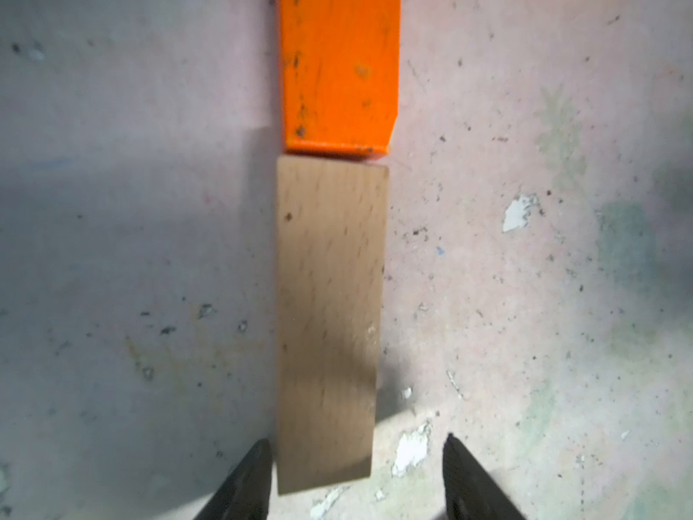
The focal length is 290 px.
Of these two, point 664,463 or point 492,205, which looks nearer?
point 492,205

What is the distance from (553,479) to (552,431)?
0.089ft

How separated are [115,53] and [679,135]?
0.196 meters

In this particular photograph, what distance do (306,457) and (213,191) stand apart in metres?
0.073

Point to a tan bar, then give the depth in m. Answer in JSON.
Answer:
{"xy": [328, 323], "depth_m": 0.077}

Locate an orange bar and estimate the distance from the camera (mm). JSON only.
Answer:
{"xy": [338, 77], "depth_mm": 69}

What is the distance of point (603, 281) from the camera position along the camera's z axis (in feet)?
0.395

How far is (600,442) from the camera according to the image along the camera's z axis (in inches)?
5.40

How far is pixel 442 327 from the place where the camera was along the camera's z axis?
0.102m

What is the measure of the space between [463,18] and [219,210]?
0.087 m

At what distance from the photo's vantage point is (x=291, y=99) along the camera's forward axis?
0.220ft

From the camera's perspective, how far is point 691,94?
0.117 m

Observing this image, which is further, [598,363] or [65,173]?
[598,363]

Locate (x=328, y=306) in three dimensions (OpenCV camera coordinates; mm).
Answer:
(-5, 12, 76)

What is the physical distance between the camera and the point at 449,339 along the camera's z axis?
0.104 m

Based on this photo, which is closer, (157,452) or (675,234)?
(157,452)

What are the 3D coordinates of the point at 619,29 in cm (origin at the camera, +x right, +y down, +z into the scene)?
(9.6, -7.5, 10.3)

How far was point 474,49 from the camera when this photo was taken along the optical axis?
0.090 meters

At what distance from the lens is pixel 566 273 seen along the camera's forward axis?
0.114m
